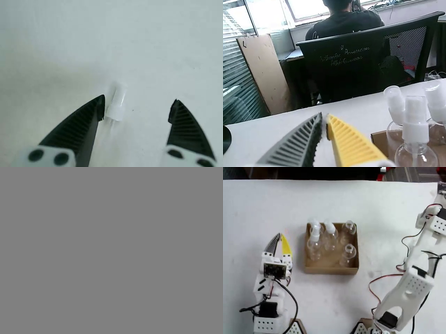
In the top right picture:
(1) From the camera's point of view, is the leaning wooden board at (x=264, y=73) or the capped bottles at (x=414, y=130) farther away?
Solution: The leaning wooden board.
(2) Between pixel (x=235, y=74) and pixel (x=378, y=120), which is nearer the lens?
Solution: Pixel (x=378, y=120).
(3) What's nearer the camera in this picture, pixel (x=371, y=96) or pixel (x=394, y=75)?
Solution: Pixel (x=371, y=96).
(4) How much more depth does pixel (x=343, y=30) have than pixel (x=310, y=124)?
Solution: 0.699 m.
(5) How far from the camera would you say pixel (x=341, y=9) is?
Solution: 0.843 m.
